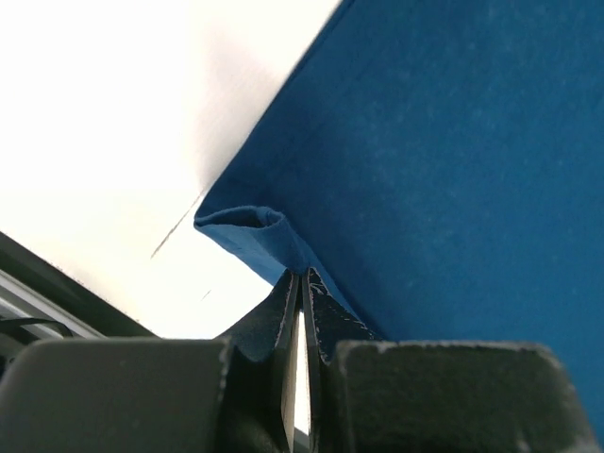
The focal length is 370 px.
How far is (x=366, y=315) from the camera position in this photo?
0.24 meters

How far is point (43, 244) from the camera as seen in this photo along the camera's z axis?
0.22m

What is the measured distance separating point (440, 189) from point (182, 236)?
5.98 inches

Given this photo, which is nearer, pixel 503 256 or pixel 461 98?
pixel 461 98

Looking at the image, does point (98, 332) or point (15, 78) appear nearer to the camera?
point (15, 78)

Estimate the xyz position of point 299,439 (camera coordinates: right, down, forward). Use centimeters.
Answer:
(-0.1, 5.4, 9.6)

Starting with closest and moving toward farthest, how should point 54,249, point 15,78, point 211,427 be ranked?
point 211,427 → point 15,78 → point 54,249

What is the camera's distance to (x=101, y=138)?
19.9 cm

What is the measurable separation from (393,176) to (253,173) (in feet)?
0.26

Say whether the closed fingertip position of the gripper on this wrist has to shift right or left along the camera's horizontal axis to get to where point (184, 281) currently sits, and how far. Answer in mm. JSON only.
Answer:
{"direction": "left", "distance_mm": 72}

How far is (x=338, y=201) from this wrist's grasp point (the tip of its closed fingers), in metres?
0.08

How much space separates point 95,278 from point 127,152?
0.08 meters

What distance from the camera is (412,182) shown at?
21.1 cm

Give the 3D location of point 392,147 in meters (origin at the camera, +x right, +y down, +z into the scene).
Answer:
(0.048, -0.047, 0.205)

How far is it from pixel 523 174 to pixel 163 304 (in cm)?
22.8

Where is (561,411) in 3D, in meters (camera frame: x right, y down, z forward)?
(0.021, 0.015, 0.030)

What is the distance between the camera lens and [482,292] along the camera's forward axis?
233 mm

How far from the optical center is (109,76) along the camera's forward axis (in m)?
0.19

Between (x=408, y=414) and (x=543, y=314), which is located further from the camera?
(x=543, y=314)

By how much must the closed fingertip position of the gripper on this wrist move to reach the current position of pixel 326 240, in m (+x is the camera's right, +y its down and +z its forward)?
(0.014, -0.013, 0.071)

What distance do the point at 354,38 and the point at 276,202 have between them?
9.5cm

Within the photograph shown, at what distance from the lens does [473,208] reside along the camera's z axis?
21.6cm

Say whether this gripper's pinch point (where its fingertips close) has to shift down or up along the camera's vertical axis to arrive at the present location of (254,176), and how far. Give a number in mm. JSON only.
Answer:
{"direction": "up", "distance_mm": 48}

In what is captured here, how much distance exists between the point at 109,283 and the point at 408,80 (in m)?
0.21

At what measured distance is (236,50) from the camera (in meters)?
0.19

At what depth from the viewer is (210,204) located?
0.21 metres

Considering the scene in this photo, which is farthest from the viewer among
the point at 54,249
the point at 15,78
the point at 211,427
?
the point at 54,249
